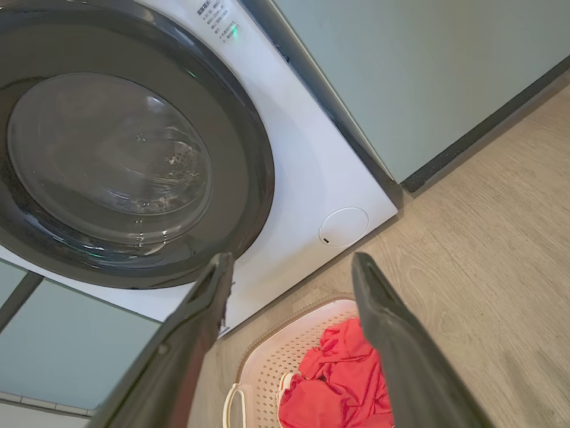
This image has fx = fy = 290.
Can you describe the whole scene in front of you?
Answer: A white washing machine with a dark round door stands between pale blue-green panels on a light wood-look floor. In front of it is a pale basket holding bright red fabric. My two dark gripper fingers reach in from the bottom of the view, and the whole scene looks tilted.
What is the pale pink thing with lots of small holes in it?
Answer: It is a laundry basket.
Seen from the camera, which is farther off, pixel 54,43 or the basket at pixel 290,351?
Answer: the basket at pixel 290,351
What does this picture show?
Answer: It shows a tilted view of a front-loading washing machine on a wood-look floor, with a basket of red fabric below it and two gripper fingers in the foreground.
